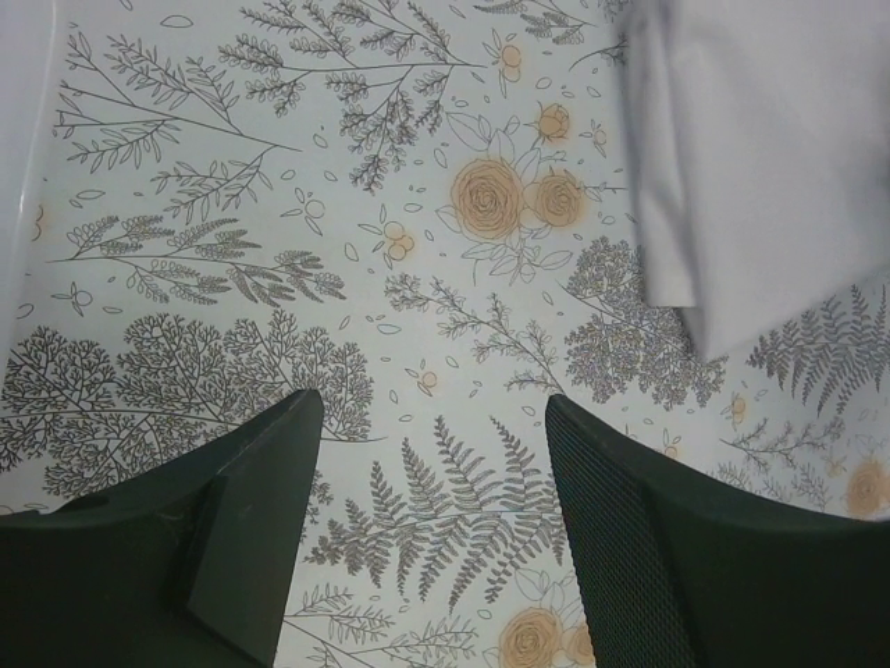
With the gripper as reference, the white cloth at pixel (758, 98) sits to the right.
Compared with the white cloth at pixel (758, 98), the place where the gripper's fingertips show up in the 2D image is lower.
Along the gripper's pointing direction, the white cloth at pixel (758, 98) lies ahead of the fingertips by 241 mm.
